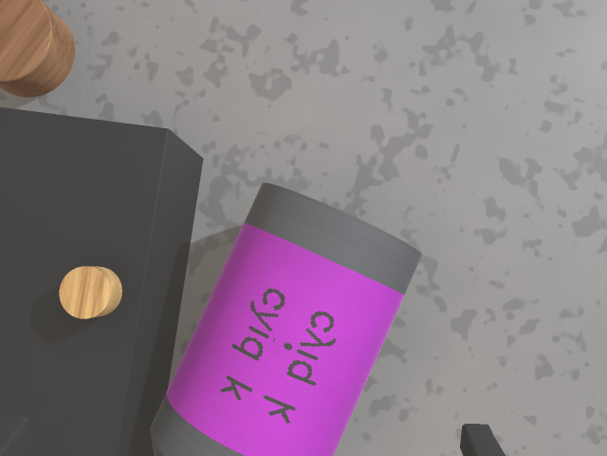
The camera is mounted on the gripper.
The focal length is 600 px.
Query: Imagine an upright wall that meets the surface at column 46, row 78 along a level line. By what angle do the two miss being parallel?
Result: About 0°
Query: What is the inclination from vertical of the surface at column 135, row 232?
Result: About 90°
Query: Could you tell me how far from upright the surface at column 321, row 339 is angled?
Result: About 70°
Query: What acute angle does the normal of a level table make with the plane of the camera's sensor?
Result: About 85°
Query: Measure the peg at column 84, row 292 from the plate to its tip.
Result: About 0.4 in
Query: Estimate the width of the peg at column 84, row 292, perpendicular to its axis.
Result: About 0.6 in
